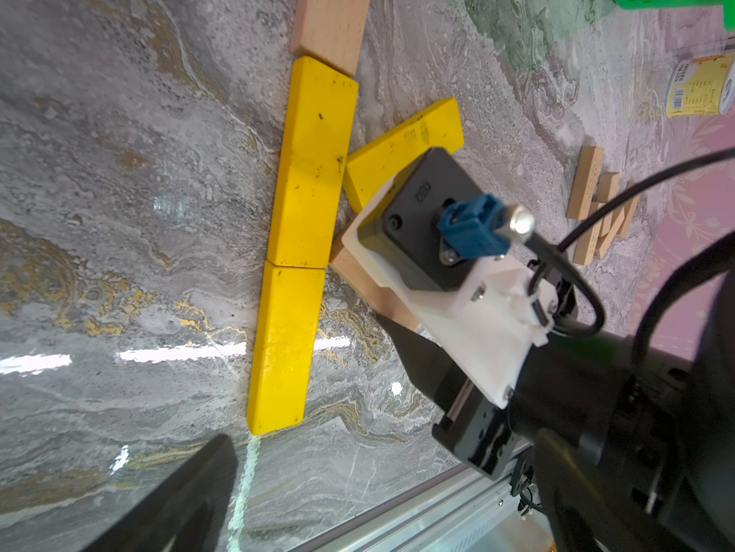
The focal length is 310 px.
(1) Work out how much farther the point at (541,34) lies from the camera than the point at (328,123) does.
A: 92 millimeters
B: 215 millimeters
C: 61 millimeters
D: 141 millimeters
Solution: A
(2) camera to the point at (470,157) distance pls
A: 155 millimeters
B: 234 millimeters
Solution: B
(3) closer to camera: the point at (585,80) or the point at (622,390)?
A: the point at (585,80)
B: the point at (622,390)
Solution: B
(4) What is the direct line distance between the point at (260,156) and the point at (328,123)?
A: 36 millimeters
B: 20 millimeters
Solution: A
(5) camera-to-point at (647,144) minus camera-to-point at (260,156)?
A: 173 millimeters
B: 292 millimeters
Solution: B
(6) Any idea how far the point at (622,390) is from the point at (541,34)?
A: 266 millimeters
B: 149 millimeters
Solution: A
